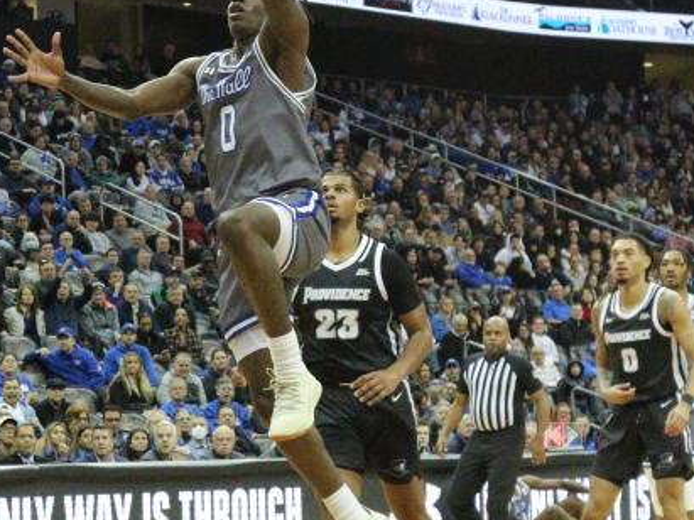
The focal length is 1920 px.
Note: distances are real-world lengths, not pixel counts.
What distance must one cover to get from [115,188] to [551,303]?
266 inches

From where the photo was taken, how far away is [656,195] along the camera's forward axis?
40.0 meters

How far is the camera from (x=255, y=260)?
7.87 meters

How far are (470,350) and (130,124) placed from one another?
759 centimetres

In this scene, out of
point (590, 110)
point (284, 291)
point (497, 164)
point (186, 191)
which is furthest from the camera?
point (590, 110)

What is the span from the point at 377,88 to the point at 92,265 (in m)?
17.7

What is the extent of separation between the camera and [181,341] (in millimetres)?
23267

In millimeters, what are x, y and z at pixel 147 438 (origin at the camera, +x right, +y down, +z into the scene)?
(-1951, 1748, 18800)

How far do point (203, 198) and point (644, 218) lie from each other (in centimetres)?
1226

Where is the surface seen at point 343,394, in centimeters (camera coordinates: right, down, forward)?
(-2, 71, 1023)

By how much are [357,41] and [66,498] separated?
28.9 m

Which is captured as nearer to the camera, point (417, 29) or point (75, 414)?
point (75, 414)

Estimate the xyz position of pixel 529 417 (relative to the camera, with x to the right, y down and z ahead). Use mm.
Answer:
(2192, 1903, 23602)

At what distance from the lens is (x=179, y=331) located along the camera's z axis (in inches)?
918

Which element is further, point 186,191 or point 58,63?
point 186,191

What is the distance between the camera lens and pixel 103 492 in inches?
698

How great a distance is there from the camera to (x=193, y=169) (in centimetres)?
3057

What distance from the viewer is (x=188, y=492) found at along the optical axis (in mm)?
18436

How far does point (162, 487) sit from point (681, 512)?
272 inches

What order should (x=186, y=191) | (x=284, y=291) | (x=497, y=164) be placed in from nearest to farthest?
1. (x=284, y=291)
2. (x=186, y=191)
3. (x=497, y=164)

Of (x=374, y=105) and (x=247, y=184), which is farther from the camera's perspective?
(x=374, y=105)

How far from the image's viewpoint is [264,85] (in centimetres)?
854

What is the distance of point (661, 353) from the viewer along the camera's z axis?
1252 centimetres
